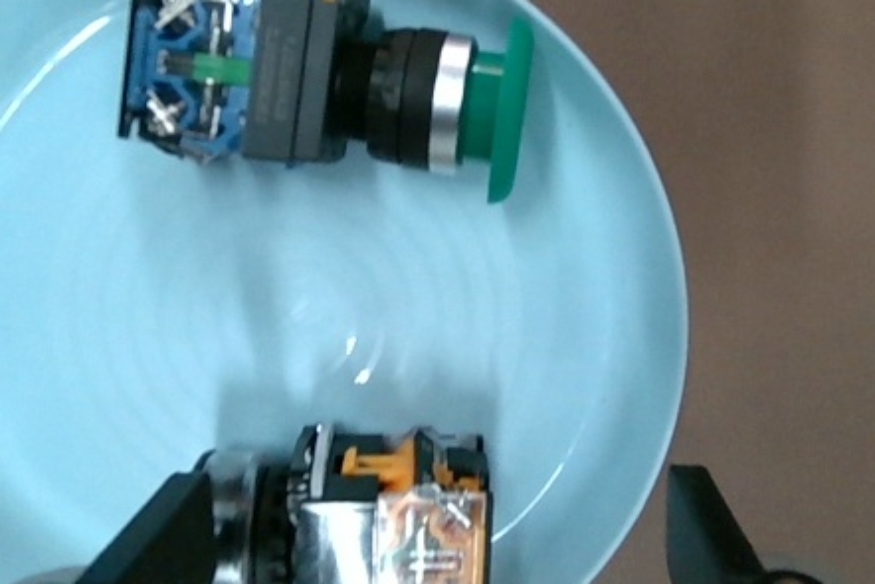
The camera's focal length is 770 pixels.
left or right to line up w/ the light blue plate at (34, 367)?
Left.
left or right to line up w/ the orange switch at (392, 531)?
Left.
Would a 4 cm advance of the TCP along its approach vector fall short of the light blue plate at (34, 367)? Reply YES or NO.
NO.
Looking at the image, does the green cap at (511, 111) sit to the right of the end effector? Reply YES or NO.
YES.
